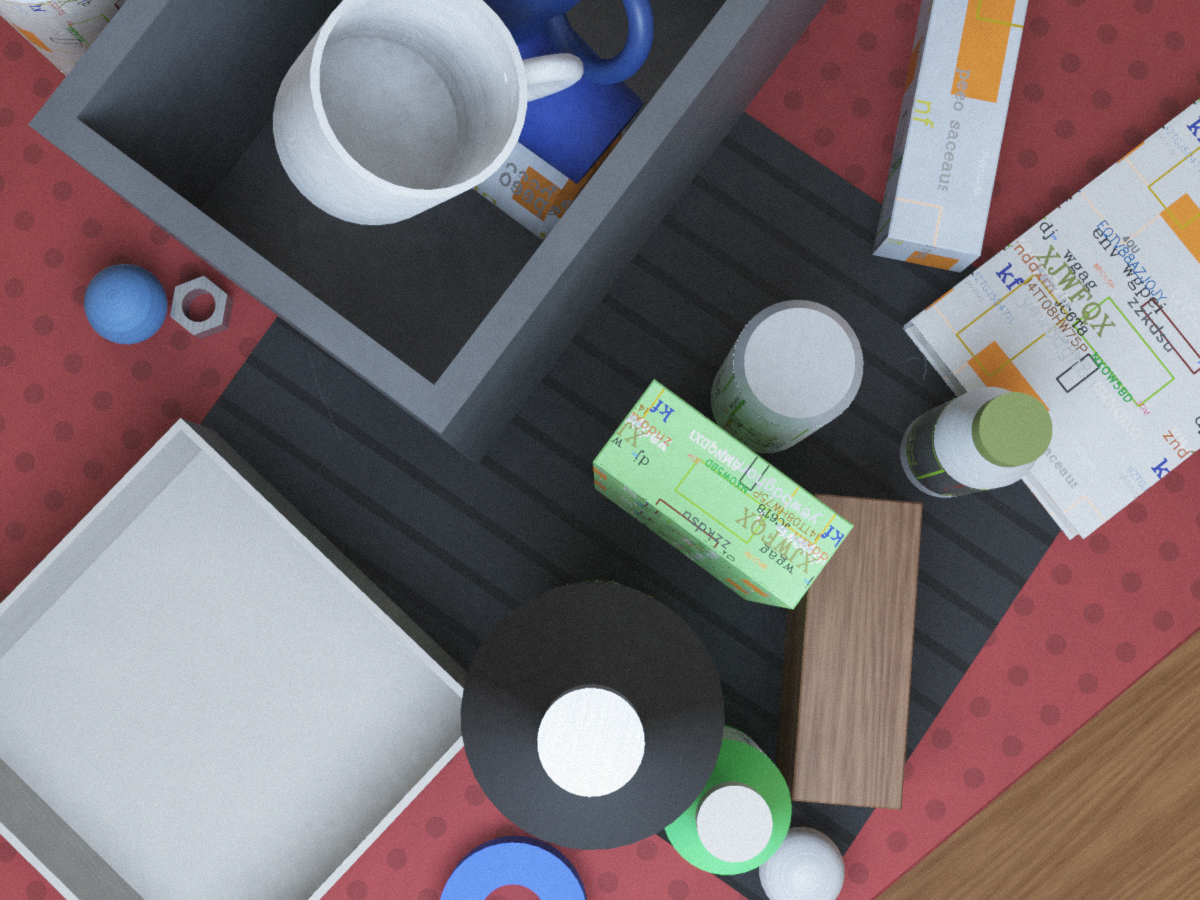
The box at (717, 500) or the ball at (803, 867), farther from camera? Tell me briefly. The ball, it's more distant.
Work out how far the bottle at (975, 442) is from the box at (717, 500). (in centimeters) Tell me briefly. Best guess: 13.2 cm.
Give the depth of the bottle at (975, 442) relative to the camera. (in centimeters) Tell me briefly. Depth: 62.5 cm.
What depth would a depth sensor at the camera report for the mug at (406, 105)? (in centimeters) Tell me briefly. I'd say 63.0 cm.
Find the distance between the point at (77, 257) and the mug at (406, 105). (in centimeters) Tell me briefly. It comes to 22.2 cm.
